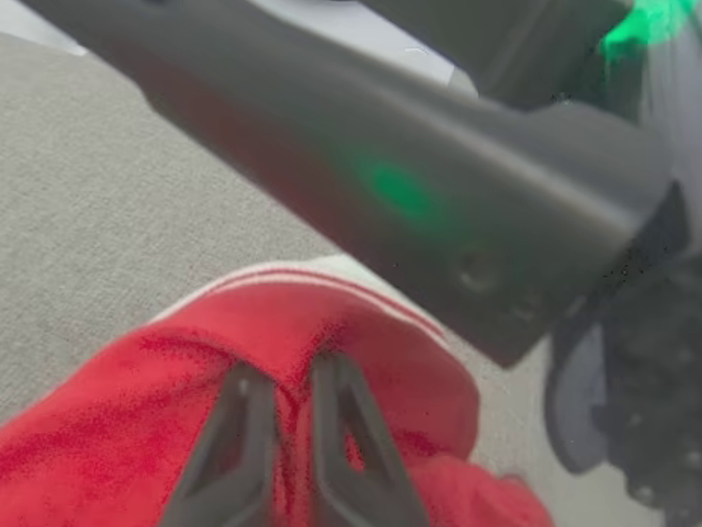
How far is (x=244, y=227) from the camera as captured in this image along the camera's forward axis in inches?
14.18

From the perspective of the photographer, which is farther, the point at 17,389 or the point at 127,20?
the point at 17,389

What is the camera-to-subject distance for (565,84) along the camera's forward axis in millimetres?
141

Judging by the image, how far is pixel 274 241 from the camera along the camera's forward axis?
0.355m

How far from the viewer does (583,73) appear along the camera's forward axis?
0.139m

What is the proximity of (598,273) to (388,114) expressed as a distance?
3.1 cm

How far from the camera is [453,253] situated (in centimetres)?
9.6

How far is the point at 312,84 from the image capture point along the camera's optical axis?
0.302 feet

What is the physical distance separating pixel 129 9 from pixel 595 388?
80 mm

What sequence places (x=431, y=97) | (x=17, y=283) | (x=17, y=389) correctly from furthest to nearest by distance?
(x=17, y=283) → (x=17, y=389) → (x=431, y=97)

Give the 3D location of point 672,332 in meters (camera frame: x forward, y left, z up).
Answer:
(0.091, -0.039, -0.009)

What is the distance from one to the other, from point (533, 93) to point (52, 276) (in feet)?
0.708

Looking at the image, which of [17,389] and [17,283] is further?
[17,283]

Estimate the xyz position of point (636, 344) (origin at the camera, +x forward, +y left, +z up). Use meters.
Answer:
(0.094, -0.036, -0.010)

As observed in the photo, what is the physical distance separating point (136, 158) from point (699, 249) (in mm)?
343

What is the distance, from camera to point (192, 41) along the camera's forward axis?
3.79 inches

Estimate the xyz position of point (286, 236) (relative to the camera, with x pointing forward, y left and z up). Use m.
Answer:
(0.363, 0.032, 0.012)

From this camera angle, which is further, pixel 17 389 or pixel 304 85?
pixel 17 389

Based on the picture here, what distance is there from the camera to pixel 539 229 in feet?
0.286

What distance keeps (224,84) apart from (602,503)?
0.900ft

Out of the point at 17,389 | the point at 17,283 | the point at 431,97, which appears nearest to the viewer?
the point at 431,97

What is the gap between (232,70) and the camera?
9.6 centimetres

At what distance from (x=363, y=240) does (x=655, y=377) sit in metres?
0.042
